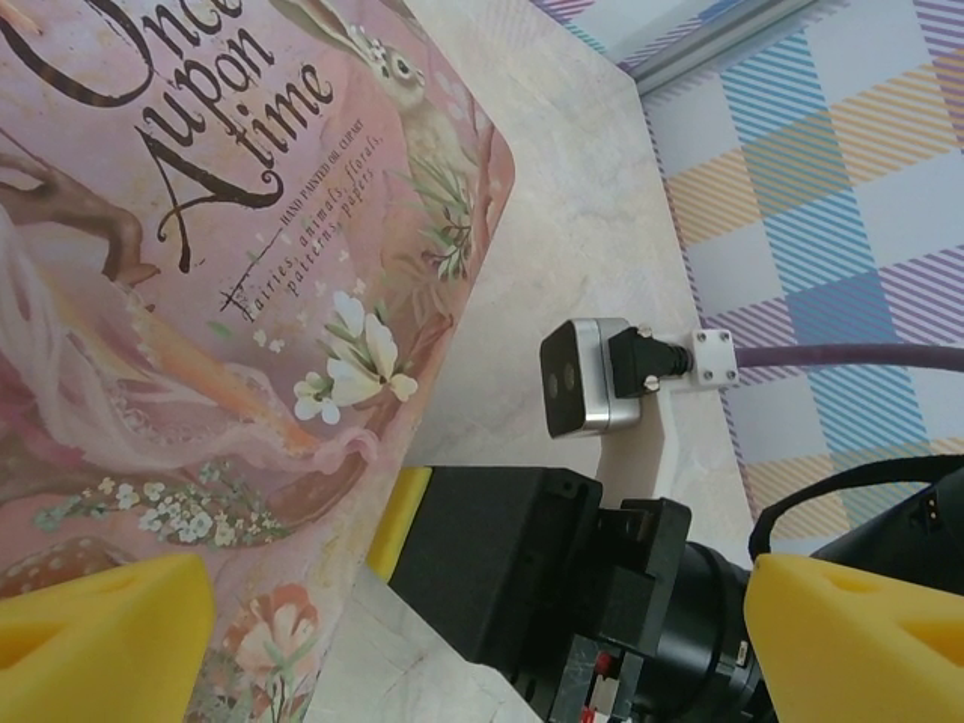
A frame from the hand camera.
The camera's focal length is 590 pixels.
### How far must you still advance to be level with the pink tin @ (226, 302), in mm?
That'd be 49mm.

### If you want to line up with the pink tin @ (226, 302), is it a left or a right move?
The pink tin @ (226, 302)? left.

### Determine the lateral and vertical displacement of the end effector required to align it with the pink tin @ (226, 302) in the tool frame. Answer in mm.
Shift 53mm left and 30mm up.

